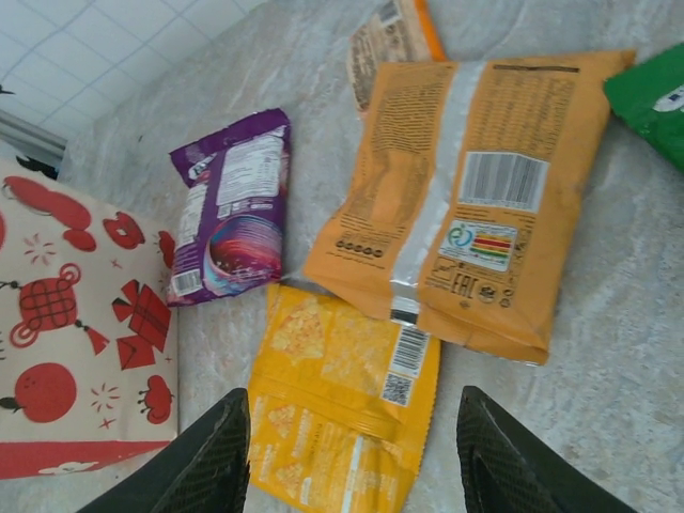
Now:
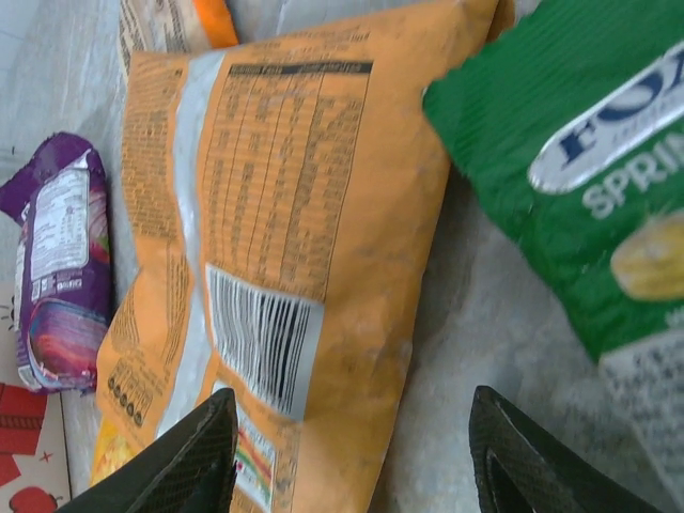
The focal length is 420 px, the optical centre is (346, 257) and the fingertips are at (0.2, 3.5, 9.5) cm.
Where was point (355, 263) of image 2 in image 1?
[568, 144]
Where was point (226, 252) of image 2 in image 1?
[491, 141]
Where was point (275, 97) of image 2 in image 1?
[526, 78]
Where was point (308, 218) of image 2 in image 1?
[545, 125]
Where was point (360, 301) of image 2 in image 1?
[568, 161]
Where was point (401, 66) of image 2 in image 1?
[594, 71]
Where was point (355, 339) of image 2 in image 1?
[563, 179]
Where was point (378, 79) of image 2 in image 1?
[583, 75]
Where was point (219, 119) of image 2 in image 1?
[489, 85]
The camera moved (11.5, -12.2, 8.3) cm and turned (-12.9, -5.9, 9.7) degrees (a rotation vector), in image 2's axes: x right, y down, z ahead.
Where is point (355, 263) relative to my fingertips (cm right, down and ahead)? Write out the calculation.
Match in image 1: (568, 144)
Lens distortion: small
With the camera's turn undone = (568, 144) rotated by (12.9, 5.9, -9.7) degrees = (620, -26)
Shift in y = -26 - 263 = -289 px
Pixels from centre = -26 - 257 = -283 px
Depth = (focal length * move down - pixels from centre * move ahead) / shift = (420 * (-12.2) - (-283) * 8.3) / (-289) = (-5124 - (-2348.9)) / (-289) = -2775.1 / (-289) = 9.6 cm
Right of the camera = (x - centre x) * depth / focal length = (355 - 346) * 9.6 / 420 = 0.2 cm
Down from the camera = (y - centre y) * depth / focal length = (263 - 257) * 9.6 / 420 = 0.1 cm
From the fingertips = (right, down, depth) - fingertips = (0.2, 0.1, 9.6) - (0.2, 3.5, 9.5) = (0.0, -3.4, 0.1) cm
If I closed now, would that point be between the fingertips? no
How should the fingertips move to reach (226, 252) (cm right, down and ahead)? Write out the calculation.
Match in image 1: (491, 141)
Lens distortion: small
With the camera's turn undone = (491, 141) rotated by (12.9, 5.9, -9.7) degrees = (526, -8)
Shift in x = 526 - 226 = 300 px
Pixels from centre = 526 - 346 = 180 px
Depth = (focal length * move right - pixels from centre * move ahead) / shift = (420 * 11.5 - 180 * 8.3) / 300 = (4830 - 1494) / 300 = 3336 / 300 = 11.1 cm
Right of the camera = (x - centre x) * depth / focal length = (226 - 346) * 11.1 / 420 = -3.2 cm
Down from the camera = (y - centre y) * depth / focal length = (252 - 257) * 11.1 / 420 = -0.1 cm
From the fingertips = (right, down, depth) - fingertips = (-3.2, -0.1, 11.1) - (0.2, 3.5, 9.5) = (-3.4, -3.6, 1.6) cm
If I closed now, would that point be between the fingertips? no
